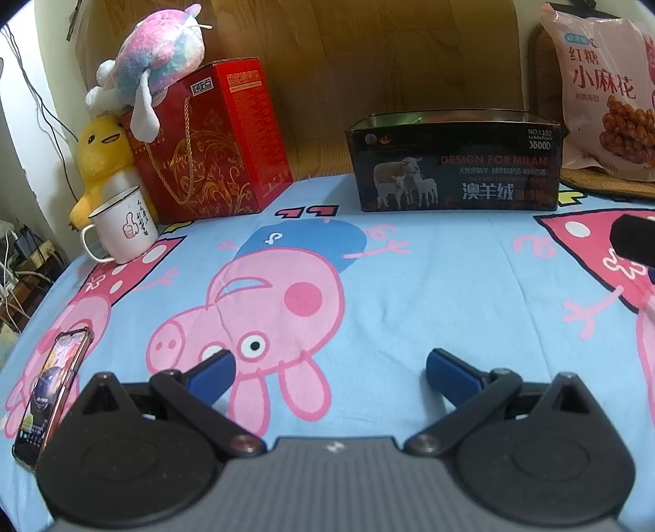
I need to know if the white mug near (123, 229) is closer than 20 cm to the camera. Return a boolean. false
10 cm — is the red gift box near (209, 139) closer than that to the camera? Return a boolean. false
How far is point (257, 78) located from the yellow duck plush near (102, 160)? Reply in plain English. The direct distance between point (257, 78) and the yellow duck plush near (102, 160) works out to 26.1 cm.
Which is farther out, point (257, 78) or the open-topped black box near (455, 164)? Reply in plain English. Between point (257, 78) and the open-topped black box near (455, 164), the one lying at greater depth is point (257, 78).
Can you tell how far the yellow duck plush near (102, 160) is from the camera? Reply in plain English. Along the camera's viewing axis, the yellow duck plush near (102, 160) is 33.1 cm out.
From the plush toy near (156, 66), how far is the white mug near (123, 229)? Reply in plain English. distance from the plush toy near (156, 66) to the white mug near (123, 229) is roughly 21.8 cm
